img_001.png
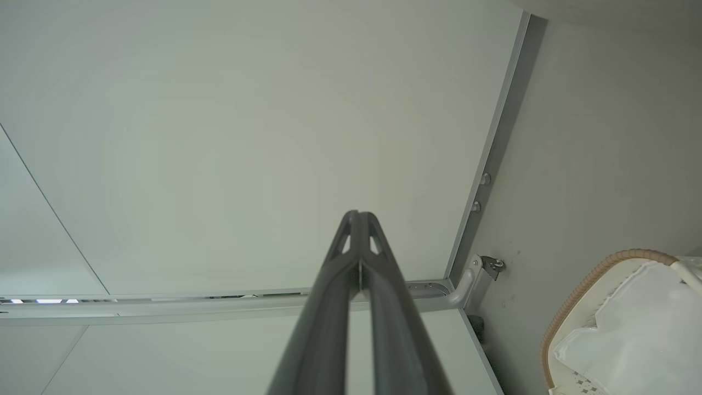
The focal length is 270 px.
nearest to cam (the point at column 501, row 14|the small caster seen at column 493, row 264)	the point at column 501, row 14
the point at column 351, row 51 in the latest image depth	568 mm
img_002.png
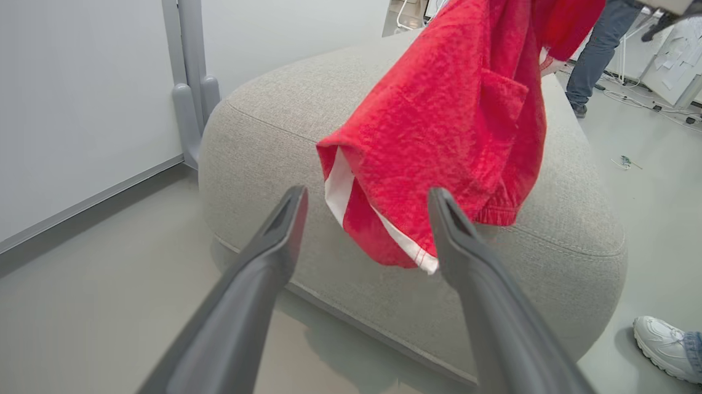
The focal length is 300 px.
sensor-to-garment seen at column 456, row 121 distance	198 mm
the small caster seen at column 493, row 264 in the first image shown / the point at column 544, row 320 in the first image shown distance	170 mm
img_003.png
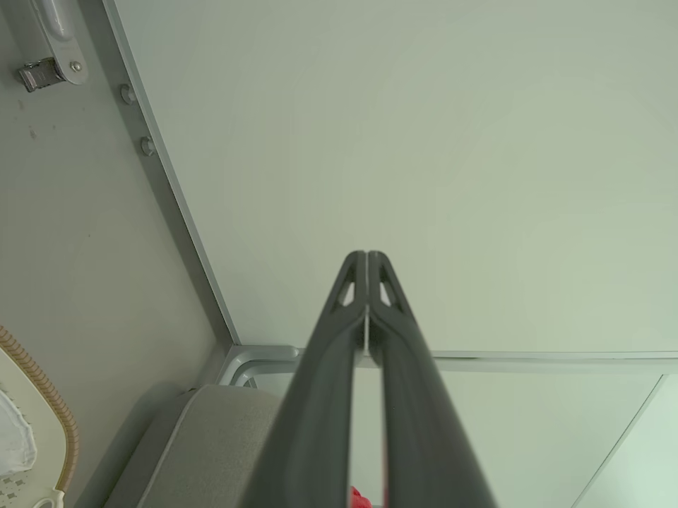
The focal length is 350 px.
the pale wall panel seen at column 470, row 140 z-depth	564 mm
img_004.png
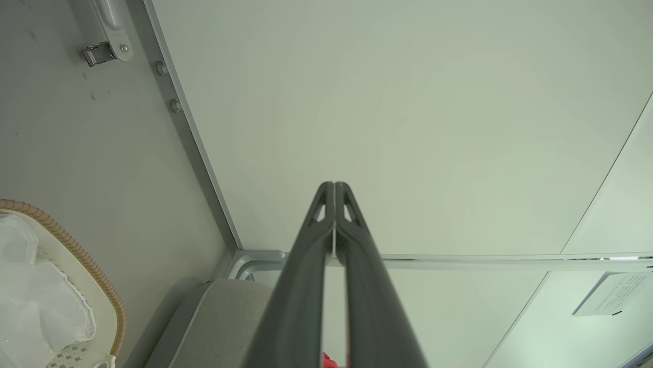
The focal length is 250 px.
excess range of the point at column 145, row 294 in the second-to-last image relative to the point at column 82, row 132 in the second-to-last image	143 mm
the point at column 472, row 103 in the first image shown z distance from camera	644 mm
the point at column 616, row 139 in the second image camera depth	1688 mm
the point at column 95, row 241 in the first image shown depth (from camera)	731 mm
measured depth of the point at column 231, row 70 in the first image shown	565 mm
